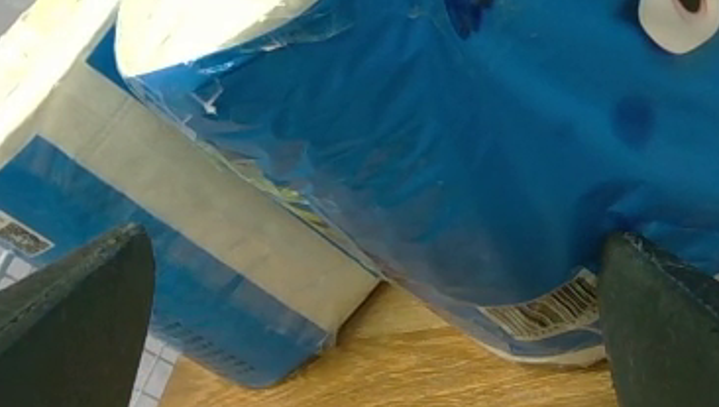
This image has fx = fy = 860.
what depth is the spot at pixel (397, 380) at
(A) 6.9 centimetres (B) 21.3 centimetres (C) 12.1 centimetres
B
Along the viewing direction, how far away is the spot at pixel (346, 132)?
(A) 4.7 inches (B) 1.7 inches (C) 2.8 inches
A
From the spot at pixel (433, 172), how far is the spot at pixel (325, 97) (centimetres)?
2.1 centimetres
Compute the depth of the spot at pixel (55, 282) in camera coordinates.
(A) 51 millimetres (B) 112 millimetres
B
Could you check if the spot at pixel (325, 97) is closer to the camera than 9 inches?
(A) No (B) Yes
B
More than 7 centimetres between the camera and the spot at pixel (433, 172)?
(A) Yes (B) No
A
